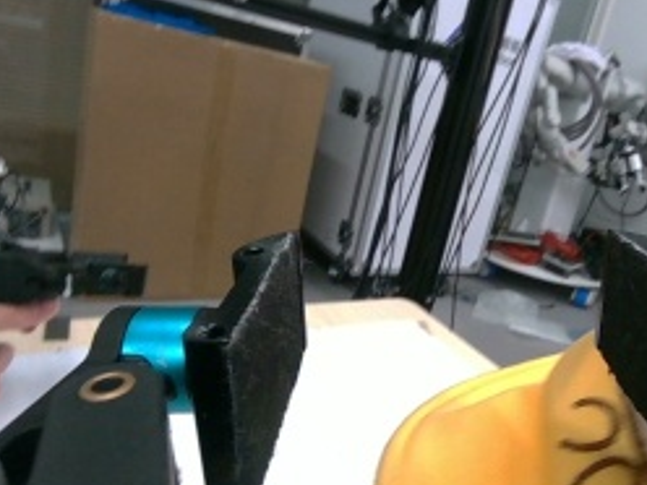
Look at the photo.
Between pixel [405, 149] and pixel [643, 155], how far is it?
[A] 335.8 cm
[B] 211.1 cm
[B]
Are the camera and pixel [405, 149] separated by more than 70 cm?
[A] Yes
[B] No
[A]
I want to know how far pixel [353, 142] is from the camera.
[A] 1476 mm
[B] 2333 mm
[B]
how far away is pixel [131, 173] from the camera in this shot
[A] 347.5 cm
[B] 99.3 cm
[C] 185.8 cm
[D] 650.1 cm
[C]
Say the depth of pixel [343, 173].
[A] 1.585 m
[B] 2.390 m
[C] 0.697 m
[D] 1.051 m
[B]
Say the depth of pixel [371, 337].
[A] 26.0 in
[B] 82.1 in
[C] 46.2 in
[A]
